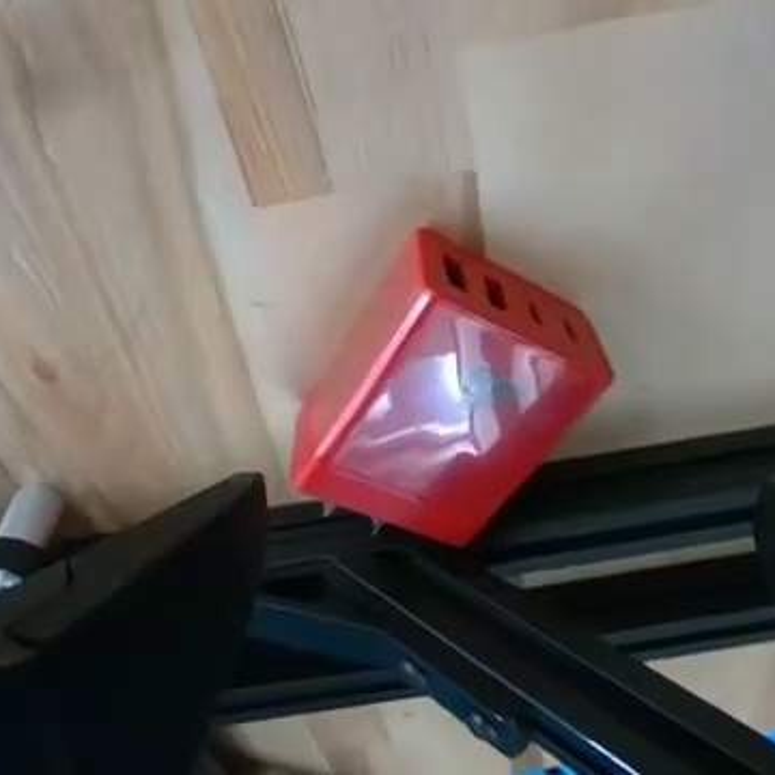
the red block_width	1.9 inches
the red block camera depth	5.3 inches
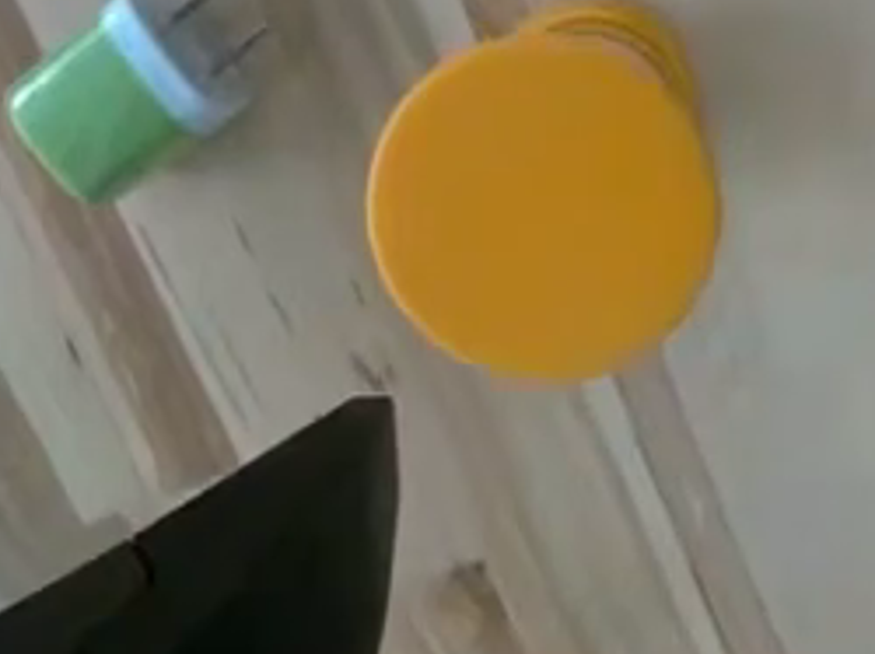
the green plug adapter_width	1.1 inches
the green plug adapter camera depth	8.3 inches
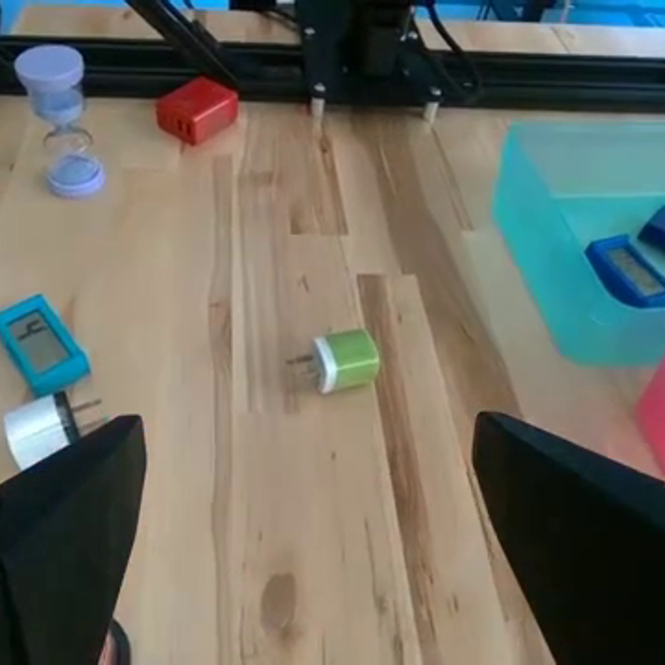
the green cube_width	1.4 inches
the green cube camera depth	13.7 inches
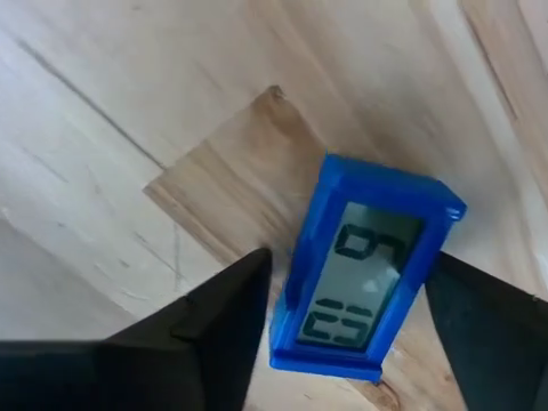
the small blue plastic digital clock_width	1.3 inches
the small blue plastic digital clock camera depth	3.4 inches
